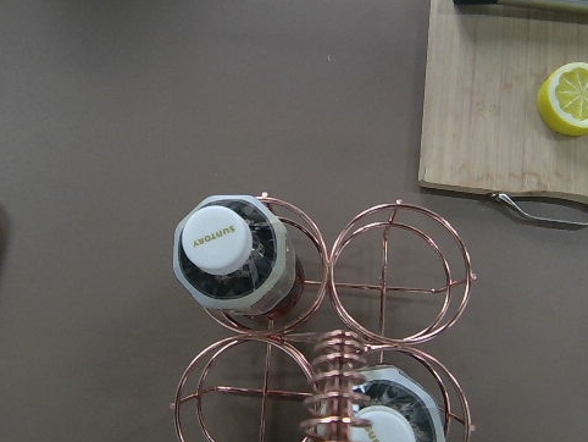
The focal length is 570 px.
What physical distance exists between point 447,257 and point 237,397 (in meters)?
0.210

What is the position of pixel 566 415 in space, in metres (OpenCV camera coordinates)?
(0.221, 0.158, 0.465)

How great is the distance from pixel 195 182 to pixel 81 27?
0.184 meters

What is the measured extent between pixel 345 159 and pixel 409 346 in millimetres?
168

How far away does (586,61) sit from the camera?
524 millimetres

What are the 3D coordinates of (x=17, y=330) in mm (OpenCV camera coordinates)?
(-226, 89, 462)

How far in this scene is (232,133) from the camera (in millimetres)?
503

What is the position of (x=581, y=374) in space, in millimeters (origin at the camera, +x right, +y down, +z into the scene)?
(237, 126, 472)

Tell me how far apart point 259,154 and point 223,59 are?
0.097 metres

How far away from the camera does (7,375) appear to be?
0.455 metres

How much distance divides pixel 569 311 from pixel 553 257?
0.156 feet

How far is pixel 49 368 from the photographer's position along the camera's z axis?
0.457 m

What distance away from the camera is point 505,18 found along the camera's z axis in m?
0.529

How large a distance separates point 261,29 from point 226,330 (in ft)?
0.901

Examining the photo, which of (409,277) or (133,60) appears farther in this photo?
(133,60)

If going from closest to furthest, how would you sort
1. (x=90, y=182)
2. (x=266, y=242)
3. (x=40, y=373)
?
(x=266, y=242), (x=40, y=373), (x=90, y=182)

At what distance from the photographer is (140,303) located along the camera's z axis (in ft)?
1.542

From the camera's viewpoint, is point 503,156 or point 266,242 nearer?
point 266,242

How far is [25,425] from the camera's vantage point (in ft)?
1.469

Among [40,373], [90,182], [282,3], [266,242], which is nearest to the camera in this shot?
[266,242]

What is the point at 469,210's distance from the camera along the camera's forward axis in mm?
498

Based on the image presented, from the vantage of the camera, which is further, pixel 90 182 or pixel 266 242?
pixel 90 182

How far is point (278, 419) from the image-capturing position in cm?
45.4
